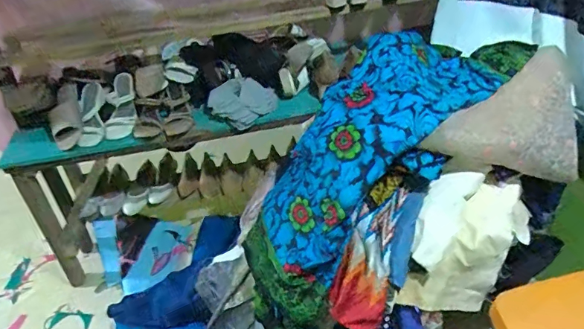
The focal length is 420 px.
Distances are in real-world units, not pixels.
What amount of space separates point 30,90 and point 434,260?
1193 mm

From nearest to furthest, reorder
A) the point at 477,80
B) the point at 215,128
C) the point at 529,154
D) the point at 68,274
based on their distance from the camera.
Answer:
the point at 529,154, the point at 477,80, the point at 215,128, the point at 68,274

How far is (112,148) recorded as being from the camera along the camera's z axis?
1.214 meters

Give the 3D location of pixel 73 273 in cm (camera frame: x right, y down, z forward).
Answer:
(-84.6, 42.1, 159.5)

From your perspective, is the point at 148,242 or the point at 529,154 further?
the point at 148,242

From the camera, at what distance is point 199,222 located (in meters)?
1.774

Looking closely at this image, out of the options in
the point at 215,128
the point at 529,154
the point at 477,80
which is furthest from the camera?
the point at 215,128

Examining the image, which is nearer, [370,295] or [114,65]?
[370,295]

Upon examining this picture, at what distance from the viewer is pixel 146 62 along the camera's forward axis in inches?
53.86

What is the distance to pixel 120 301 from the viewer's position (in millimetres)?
1483

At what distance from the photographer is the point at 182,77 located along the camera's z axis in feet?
4.353

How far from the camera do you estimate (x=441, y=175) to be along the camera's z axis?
0.870 metres

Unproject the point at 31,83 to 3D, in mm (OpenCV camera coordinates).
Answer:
(-770, -239, 1229)

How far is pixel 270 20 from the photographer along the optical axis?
1.334m

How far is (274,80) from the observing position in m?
1.337

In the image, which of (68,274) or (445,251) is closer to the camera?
(445,251)

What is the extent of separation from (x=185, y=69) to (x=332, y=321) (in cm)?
86.3

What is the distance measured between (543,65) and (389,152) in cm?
41.1

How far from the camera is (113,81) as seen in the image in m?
1.317

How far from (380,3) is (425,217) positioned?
66.8cm

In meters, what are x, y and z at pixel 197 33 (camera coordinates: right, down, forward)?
(-0.303, -0.417, 1.355)

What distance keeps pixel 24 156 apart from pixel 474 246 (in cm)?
114.2

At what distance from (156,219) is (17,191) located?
0.601 metres
